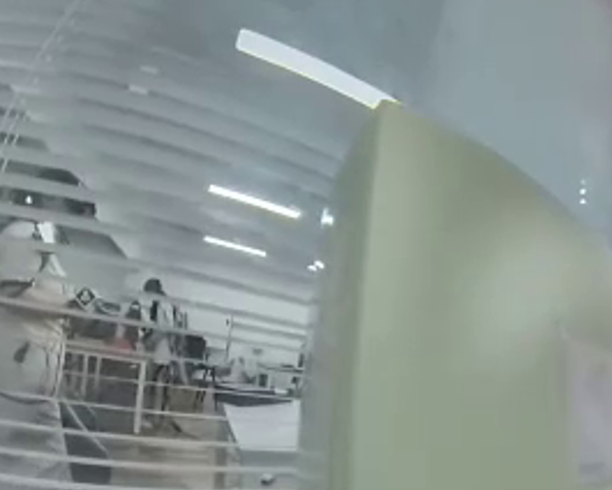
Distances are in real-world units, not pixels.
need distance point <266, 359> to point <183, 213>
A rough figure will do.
roughly 14 cm
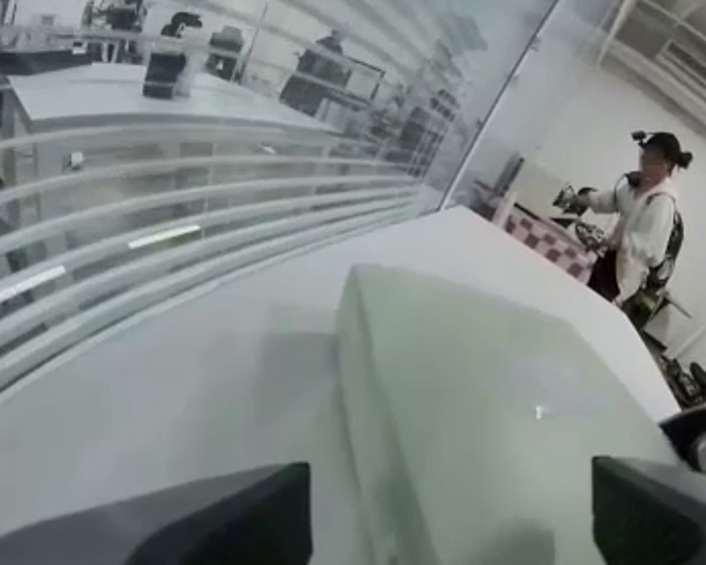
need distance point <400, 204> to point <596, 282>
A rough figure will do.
roughly 124 cm
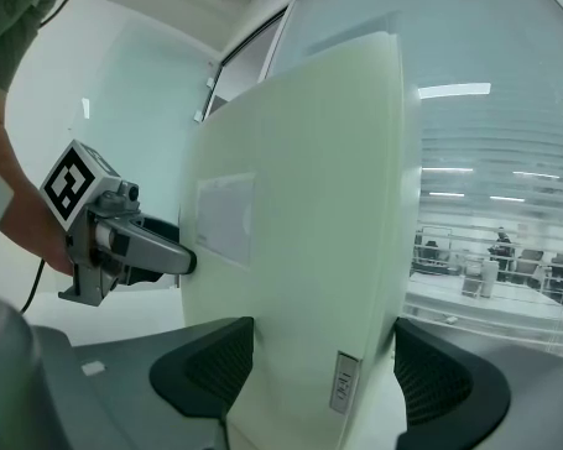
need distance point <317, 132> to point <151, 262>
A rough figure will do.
roughly 16 cm
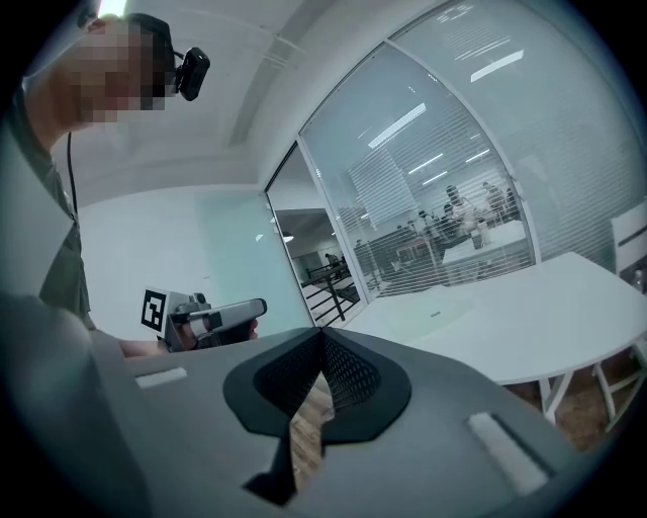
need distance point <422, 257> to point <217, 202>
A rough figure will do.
roughly 197 cm
